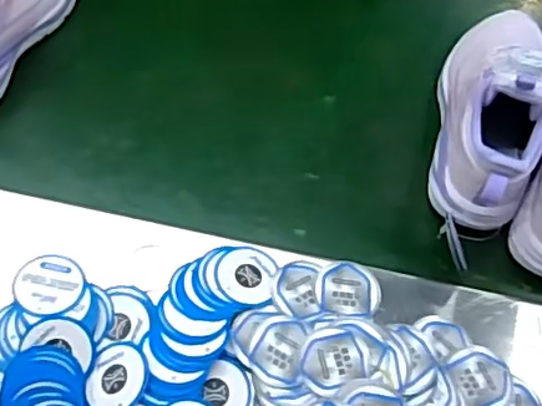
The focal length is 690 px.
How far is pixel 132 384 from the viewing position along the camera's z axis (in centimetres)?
44.5

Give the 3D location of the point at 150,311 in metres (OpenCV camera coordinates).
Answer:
(-0.084, 0.076, 0.480)

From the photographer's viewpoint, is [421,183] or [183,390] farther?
[421,183]

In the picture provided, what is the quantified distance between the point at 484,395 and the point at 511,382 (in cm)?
2.2

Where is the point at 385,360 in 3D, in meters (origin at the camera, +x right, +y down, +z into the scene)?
(0.078, 0.107, 0.471)

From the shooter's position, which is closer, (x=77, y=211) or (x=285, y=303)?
(x=285, y=303)

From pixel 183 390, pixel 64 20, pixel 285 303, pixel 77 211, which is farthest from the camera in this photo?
pixel 64 20

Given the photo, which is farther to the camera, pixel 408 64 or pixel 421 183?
pixel 408 64

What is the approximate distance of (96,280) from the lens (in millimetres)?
494

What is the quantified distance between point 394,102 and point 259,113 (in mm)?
121

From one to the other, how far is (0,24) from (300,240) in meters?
0.295

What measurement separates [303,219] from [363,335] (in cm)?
11.6

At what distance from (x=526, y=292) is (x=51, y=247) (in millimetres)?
361

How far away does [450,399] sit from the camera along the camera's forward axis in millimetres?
469

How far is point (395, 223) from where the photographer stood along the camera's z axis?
55.6 cm

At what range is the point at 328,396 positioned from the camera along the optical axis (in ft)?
1.500

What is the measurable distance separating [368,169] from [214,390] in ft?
0.742

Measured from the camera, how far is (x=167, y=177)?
0.565m

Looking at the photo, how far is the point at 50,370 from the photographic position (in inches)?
17.53

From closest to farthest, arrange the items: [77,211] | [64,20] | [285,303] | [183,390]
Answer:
[183,390] → [285,303] → [77,211] → [64,20]

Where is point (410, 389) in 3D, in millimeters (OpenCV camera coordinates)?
(94, 125, 466)

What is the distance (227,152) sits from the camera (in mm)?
583

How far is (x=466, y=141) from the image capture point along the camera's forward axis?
51.6 centimetres
